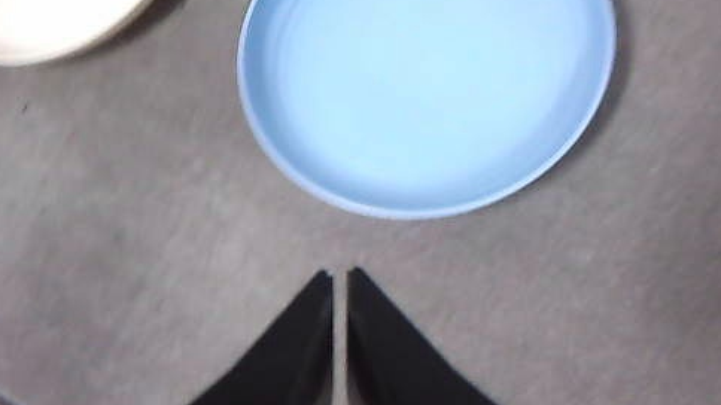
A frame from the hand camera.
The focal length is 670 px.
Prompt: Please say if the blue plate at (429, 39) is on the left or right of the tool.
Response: Right

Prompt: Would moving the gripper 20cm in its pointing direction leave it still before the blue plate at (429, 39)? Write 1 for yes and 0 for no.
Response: 1

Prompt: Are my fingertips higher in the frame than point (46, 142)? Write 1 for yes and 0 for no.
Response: 0

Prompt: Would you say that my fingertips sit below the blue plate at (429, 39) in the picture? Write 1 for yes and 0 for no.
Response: 1

